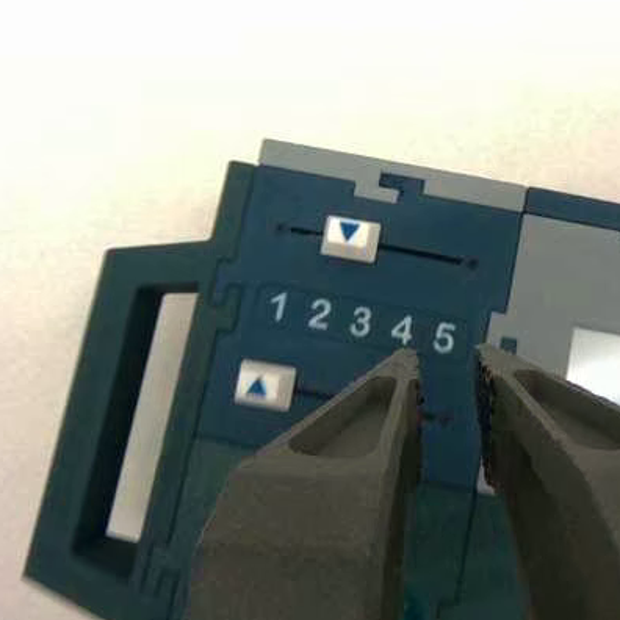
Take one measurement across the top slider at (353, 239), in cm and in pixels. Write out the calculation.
Physical size ≈ 2.0 cm
Edge pixels: (322, 233), (378, 244)
Size in the image = √((378 − 322)² + (244 − 233)²) = 57 px
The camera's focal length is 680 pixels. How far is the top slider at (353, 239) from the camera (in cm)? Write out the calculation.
Depth = focal length × physical size ÷ size in the image = 680 × 2.0 ÷ 57 = 23.9 cm
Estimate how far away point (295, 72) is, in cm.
34.7
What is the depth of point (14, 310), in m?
0.330
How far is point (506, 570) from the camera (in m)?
0.228
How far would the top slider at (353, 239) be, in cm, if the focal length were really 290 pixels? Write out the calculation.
Depth = focal length × physical size ÷ size in the image = 290 × 2.0 ÷ 57 = 10.2 cm
